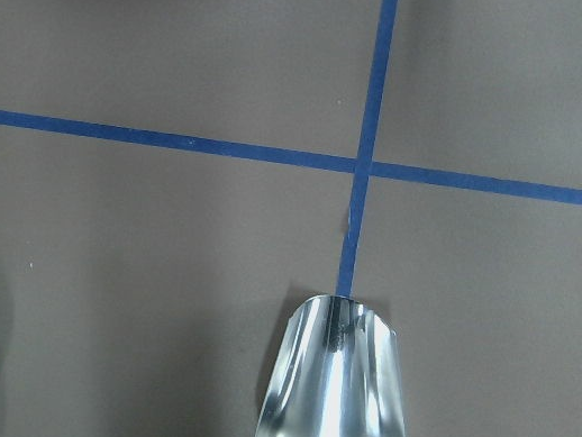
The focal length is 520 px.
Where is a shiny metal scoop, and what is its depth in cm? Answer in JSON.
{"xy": [333, 399], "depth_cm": 33.4}
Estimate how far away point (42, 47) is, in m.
0.364
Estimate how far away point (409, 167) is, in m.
0.350
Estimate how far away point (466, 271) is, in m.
0.351
